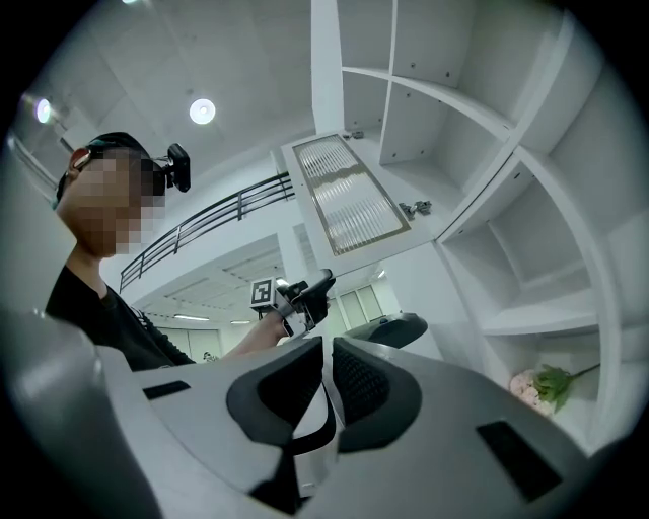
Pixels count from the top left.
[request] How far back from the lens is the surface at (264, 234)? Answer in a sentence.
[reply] The distance from the camera to the surface at (264, 234) is 1893 millimeters.
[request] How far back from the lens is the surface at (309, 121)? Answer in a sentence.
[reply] The distance from the camera to the surface at (309, 121) is 2790 millimeters.
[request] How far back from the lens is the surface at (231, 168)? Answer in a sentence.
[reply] The distance from the camera to the surface at (231, 168) is 3164 millimeters.
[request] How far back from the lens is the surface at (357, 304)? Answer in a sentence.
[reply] The distance from the camera to the surface at (357, 304) is 6021 millimeters.
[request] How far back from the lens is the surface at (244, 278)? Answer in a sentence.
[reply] The distance from the camera to the surface at (244, 278) is 3135 millimeters.
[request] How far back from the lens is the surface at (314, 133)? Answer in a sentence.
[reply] The distance from the camera to the surface at (314, 133) is 3053 millimeters.
